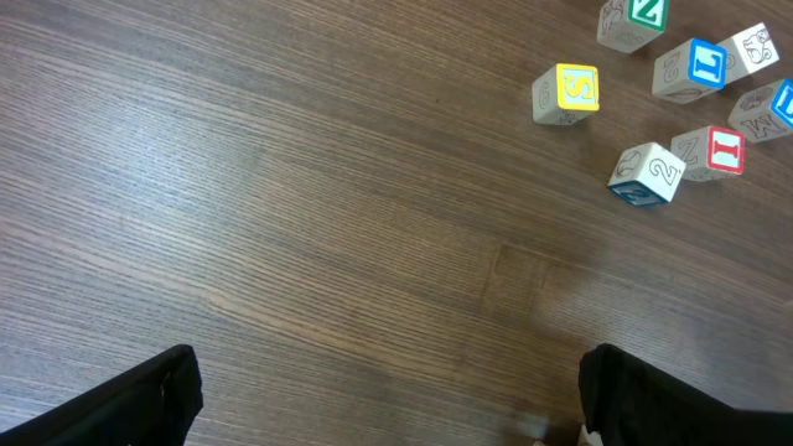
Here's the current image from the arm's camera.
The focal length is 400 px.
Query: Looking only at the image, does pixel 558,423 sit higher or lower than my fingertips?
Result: lower
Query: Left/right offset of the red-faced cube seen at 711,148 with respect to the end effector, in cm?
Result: right by 21.4
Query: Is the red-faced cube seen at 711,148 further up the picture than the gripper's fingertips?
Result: yes
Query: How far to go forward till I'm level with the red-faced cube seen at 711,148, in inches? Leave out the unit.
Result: 7.7
